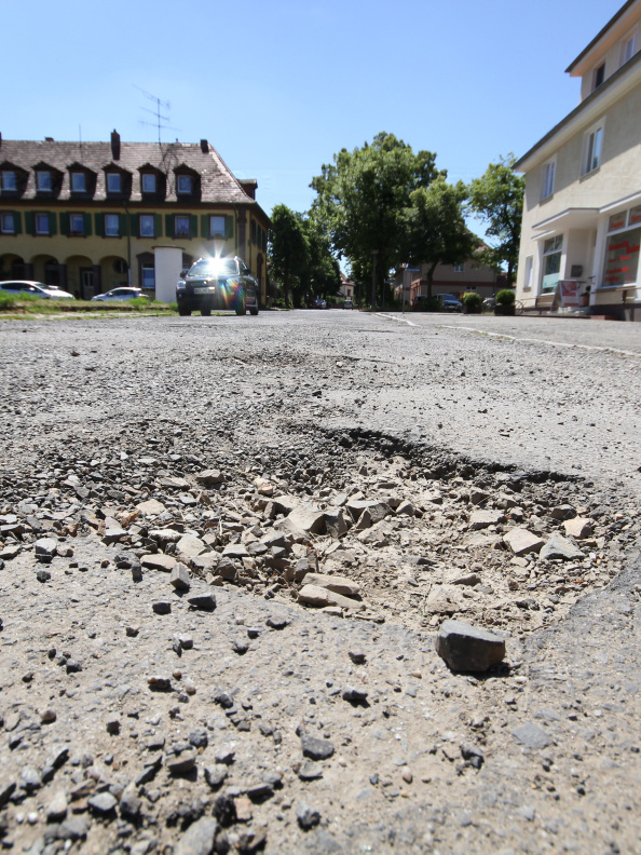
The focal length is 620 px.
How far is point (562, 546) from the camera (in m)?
1.639
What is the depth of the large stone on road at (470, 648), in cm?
114.2
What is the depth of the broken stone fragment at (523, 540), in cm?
170.1
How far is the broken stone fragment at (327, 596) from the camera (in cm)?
141.5
